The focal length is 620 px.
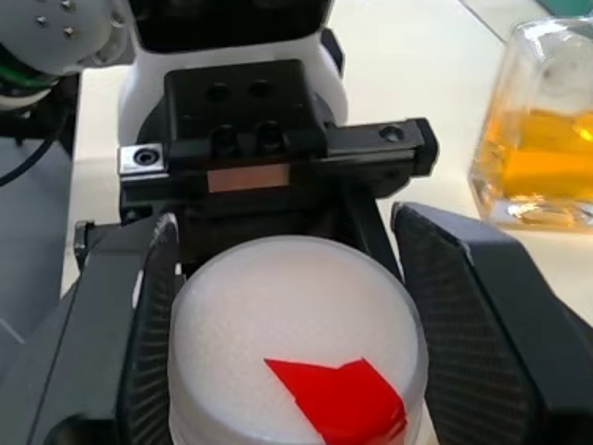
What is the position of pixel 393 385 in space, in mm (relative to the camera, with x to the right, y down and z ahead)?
(12, 20, 81)

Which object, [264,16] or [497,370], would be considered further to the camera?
[264,16]

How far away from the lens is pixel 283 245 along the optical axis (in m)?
0.097

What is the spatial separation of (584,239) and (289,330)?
0.374 metres

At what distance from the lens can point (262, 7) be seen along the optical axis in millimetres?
118

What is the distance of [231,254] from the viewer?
95 millimetres

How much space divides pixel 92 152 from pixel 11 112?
0.422ft

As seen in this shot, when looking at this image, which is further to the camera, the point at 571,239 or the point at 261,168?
the point at 571,239

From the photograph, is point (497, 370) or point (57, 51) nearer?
point (497, 370)

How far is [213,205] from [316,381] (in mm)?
67

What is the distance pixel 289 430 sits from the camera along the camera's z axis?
7.6cm

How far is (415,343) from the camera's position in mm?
85

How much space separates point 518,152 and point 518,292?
0.331 metres

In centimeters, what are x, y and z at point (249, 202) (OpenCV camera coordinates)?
(-1.1, -0.5, 14.2)

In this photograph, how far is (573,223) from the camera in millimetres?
410

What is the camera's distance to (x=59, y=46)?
0.752 feet

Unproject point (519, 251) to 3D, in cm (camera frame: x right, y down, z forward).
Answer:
(2.7, 0.3, 8.0)

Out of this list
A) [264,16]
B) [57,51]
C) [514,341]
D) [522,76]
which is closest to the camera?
[514,341]

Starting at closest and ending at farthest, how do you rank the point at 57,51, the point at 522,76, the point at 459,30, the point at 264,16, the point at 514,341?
the point at 514,341, the point at 264,16, the point at 57,51, the point at 522,76, the point at 459,30

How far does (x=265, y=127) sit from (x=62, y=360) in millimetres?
84

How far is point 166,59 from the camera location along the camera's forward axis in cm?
13.8

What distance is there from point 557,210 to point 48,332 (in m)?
0.388

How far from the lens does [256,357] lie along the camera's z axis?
3.27 inches
